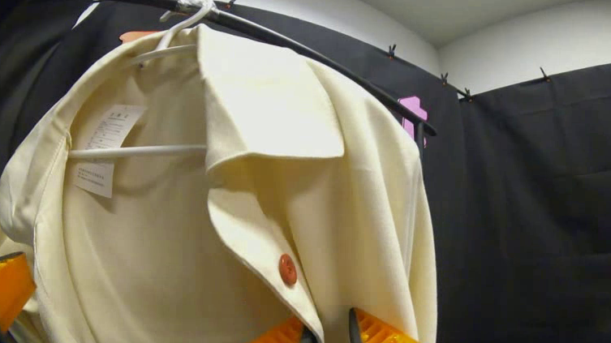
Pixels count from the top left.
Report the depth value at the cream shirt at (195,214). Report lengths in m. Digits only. 0.173
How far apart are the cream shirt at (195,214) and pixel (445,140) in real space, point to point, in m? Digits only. 1.278
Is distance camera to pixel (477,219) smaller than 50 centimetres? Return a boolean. False
